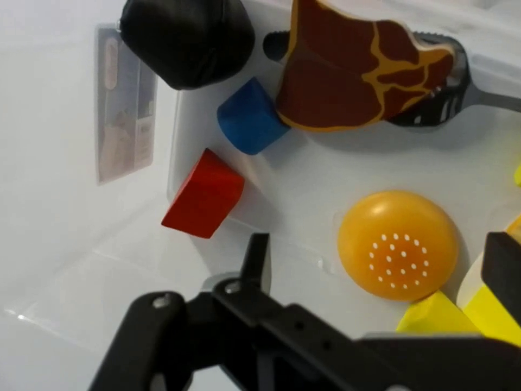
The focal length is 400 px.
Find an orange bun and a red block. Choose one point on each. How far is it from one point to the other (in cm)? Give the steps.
Orange bun: pixel (397, 247), depth ≈ 22.6 cm
Red block: pixel (205, 194), depth ≈ 23.1 cm
Gap across the image ≈ 11.4 cm
Depth gap = 23.1 - 22.6 = 0.5 cm
Total distance = sqrt(gap across the image^2 + depth gap^2) = sqrt(11.4^2 + 0.5^2) = 11.4 cm
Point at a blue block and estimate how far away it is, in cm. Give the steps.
Location: (252, 117)
Edges: (232, 95), (268, 145)
Size in pixels = sqrt((268 - 232)^2 + (145 - 95)^2) = 62 px
Actual size ≈ 3.4 cm
Distance from the camera = focal length * actual size / size in pixels = 400 * 3.4 / 62 = 21.9 cm
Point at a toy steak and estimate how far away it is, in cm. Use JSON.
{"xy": [347, 70], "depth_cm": 18.8}
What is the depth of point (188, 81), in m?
0.194
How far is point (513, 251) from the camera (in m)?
0.138
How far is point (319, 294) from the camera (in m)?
0.285
